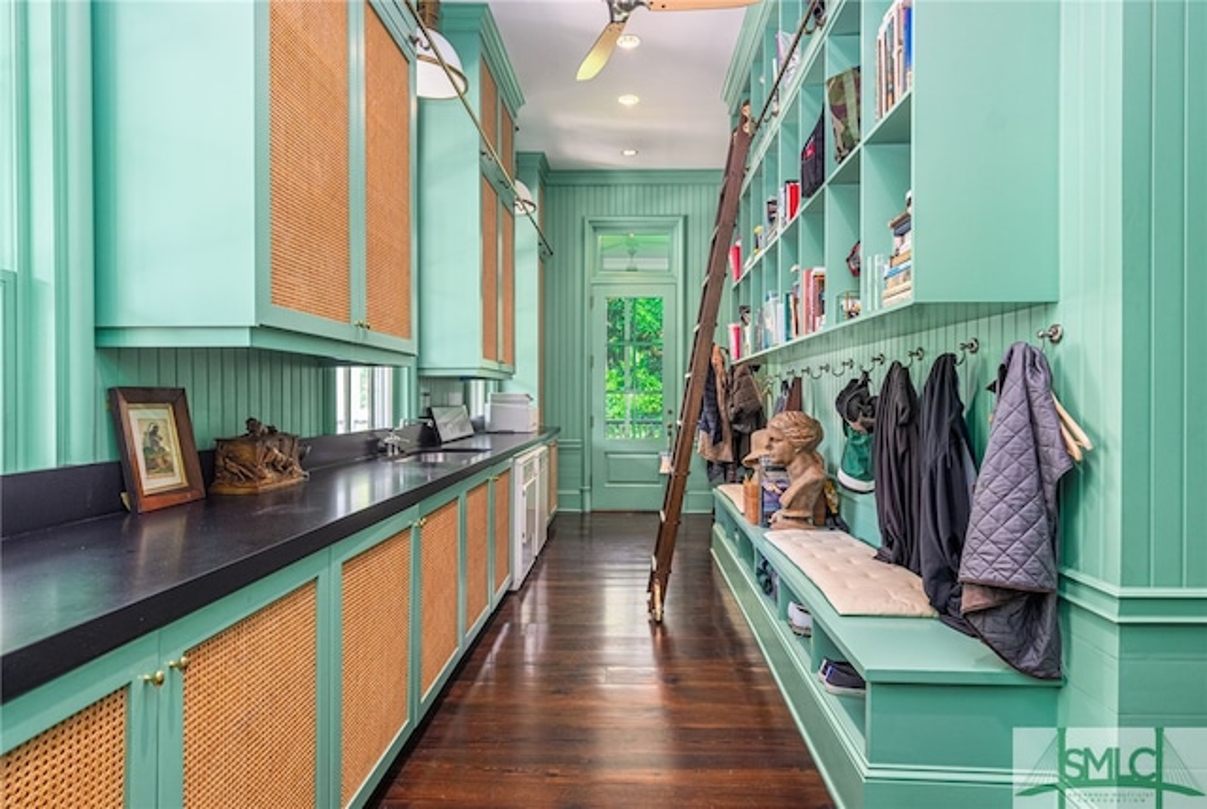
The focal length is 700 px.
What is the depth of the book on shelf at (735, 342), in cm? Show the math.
Endpoints: (735, 322), (737, 361)
Real span: about 28.6 cm
Apparent span = sqrt((737 - 735)^2 + (361 - 322)^2) = 39 px
Distance from the camera = focal length * real span / apparent span = 700 * 28.6 / 39 = 513.3 cm
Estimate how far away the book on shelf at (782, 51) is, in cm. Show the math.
Endpoints: (782, 30), (785, 86)
Real span: about 28.0 cm
Apparent span = sqrt((785 - 782)^2 + (86 - 30)^2) = 56 px
Distance from the camera = focal length * real span / apparent span = 700 * 28.0 / 56 = 350.0 cm
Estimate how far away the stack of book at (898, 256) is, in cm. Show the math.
Endpoints: (898, 216), (898, 302)
Real span: about 25.4 cm
Apparent span = 302 - 216 = 86 px
Distance from the camera = focal length * real span / apparent span = 700 * 25.4 / 86 = 206.7 cm
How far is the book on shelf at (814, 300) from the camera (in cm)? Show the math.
Endpoints: (812, 267), (812, 333)
Real span: about 28.0 cm
Apparent span = 333 - 267 = 66 px
Distance from the camera = focal length * real span / apparent span = 700 * 28.0 / 66 = 297.0 cm
